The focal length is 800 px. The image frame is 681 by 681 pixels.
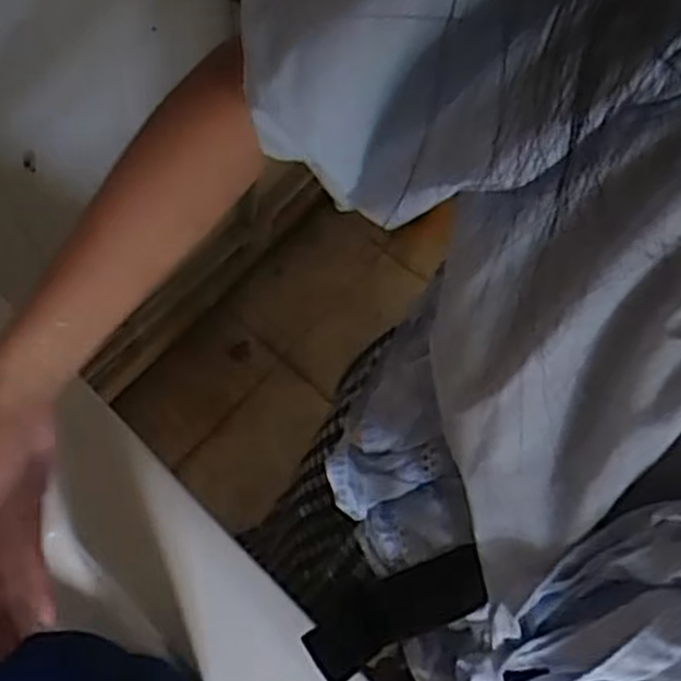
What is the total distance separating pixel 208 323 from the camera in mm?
1394

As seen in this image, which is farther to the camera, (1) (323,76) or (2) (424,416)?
(2) (424,416)

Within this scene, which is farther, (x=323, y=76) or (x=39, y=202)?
(x=39, y=202)

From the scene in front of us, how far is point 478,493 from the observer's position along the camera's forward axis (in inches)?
11.06

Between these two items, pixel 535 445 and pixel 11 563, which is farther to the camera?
pixel 11 563

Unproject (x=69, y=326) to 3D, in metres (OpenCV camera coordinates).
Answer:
(-0.134, -0.007, 0.383)

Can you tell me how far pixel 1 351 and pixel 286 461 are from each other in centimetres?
96.8

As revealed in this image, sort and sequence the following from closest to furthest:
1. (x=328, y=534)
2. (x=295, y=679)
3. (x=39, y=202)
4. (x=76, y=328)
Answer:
(x=76, y=328)
(x=295, y=679)
(x=328, y=534)
(x=39, y=202)

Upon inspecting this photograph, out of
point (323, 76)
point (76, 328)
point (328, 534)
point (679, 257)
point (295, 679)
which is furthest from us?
point (328, 534)

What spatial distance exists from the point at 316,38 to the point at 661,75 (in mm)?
100

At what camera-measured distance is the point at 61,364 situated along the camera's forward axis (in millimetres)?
385

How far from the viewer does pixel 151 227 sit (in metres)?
0.40

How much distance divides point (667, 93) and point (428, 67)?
0.08 metres

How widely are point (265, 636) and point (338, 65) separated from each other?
38.7cm

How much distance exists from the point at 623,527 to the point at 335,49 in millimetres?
165

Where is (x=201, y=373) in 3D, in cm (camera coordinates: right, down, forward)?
(-23.9, 5.3, 135.4)

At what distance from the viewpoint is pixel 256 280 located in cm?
141.7

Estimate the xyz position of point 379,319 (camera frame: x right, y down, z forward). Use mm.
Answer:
(63, -40, 1426)

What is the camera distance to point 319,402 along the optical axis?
139.0 cm

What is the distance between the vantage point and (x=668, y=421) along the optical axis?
226 mm

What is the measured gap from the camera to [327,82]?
26.0 cm

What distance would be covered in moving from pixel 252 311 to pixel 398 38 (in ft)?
3.88

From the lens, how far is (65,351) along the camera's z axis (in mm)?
386
